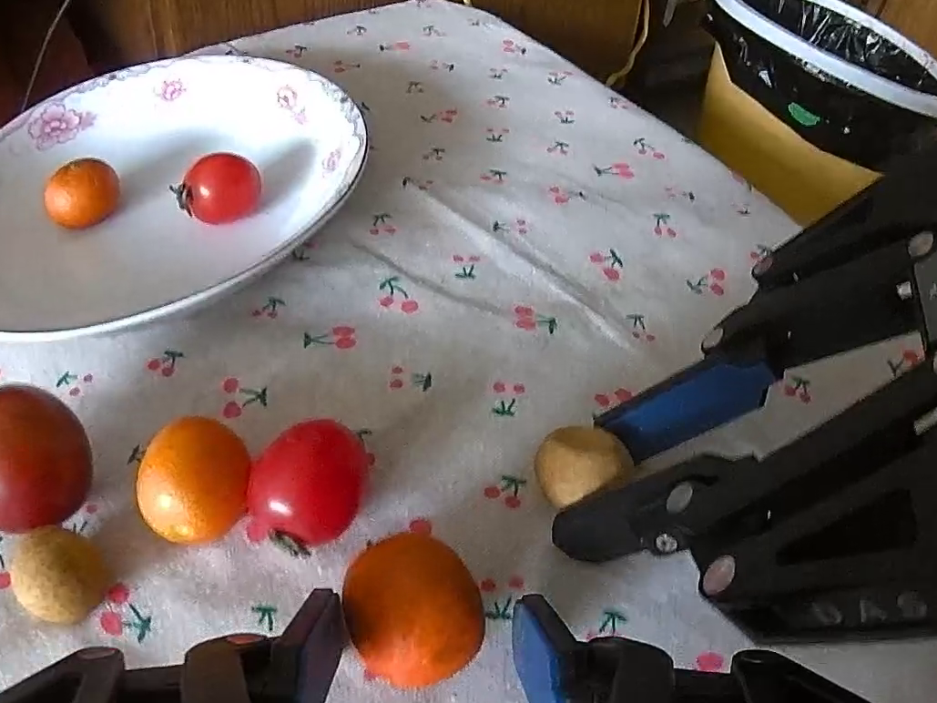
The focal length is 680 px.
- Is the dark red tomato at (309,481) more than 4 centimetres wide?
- no
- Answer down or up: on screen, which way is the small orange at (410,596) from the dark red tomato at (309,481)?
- down
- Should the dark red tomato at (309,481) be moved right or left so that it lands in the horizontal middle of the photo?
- right
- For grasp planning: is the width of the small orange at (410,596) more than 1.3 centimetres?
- yes
